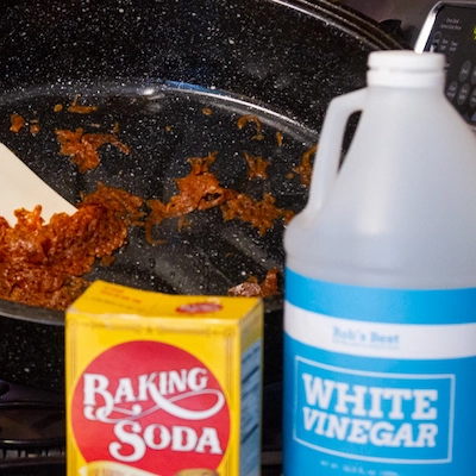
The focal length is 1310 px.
1. From this vantage point, how far off is the white bottle cap at column 406, row 69?
Approximately 25.4 inches.
2. Give me the longest visible dimension of the white bottle cap at column 406, row 69.
Best guess, 1.5 inches.
